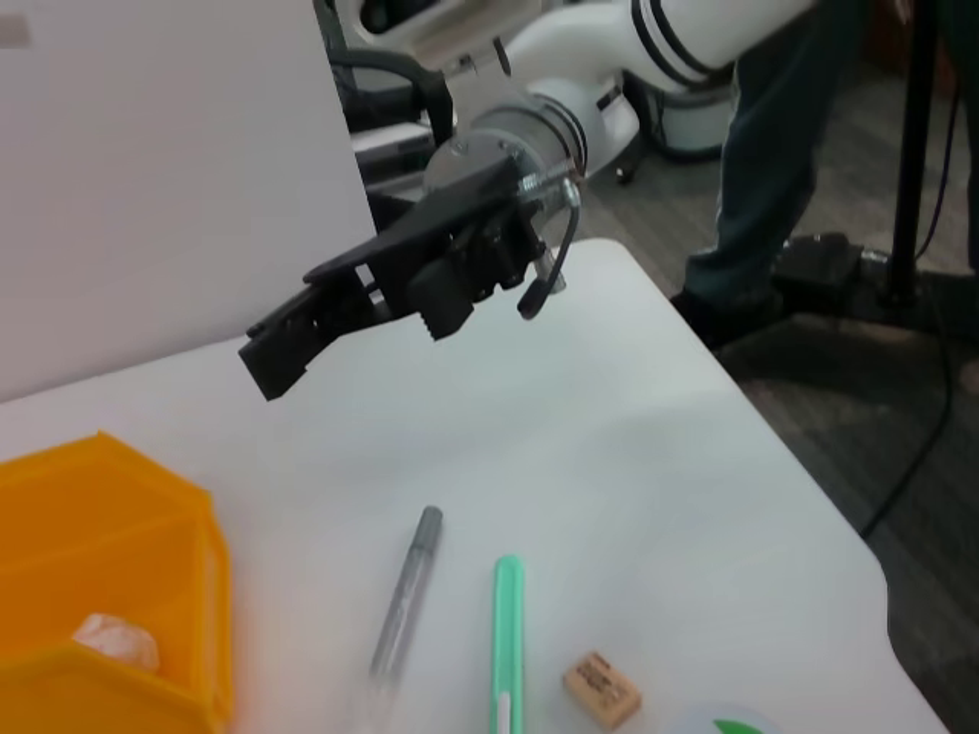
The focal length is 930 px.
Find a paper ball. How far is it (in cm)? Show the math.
Pixel: (117, 641)
Edges: (83, 623), (160, 658)
Size in pixels = sqrt((160 - 83)^2 + (658 - 623)^2) = 85 px
Actual size: about 4.3 cm
Distance from the camera = focal length * actual size / size in pixels = 930 * 4.3 / 85 = 47.0 cm
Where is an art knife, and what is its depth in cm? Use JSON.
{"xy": [401, 597], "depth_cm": 50.6}
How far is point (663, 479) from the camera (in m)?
0.560
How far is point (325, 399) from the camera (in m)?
0.686
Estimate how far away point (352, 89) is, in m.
2.518
